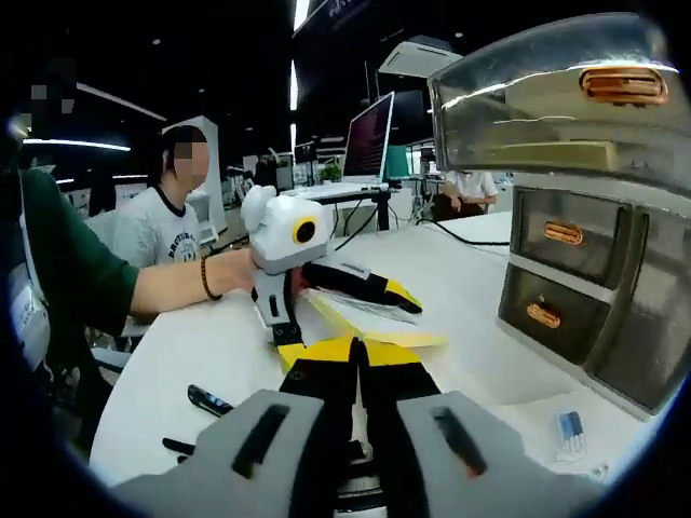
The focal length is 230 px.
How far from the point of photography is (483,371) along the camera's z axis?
0.138 metres

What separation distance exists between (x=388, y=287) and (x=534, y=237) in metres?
0.157

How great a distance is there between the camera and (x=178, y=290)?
0.820 feet

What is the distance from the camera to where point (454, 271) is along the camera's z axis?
0.326 m

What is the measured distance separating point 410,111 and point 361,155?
1.294 meters

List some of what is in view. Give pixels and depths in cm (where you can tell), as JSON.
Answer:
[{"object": "white desk", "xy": [216, 345], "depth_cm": 18.9}, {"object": "seated person", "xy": [167, 221]}]

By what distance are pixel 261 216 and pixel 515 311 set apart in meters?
0.258

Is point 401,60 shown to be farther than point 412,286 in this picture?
Yes

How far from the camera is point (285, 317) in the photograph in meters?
0.174

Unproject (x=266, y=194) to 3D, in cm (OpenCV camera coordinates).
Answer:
(-8.6, -4.5, 20.6)

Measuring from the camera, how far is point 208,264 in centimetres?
26.7

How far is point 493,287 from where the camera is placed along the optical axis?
26.1 centimetres

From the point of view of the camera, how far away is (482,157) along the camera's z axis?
9.2cm

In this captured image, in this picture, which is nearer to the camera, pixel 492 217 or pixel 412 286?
pixel 412 286

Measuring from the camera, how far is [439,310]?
0.773 ft

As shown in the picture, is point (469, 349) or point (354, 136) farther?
point (354, 136)

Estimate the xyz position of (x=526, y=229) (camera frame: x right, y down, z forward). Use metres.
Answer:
(0.145, -0.010, 0.154)

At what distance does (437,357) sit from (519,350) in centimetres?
7.9
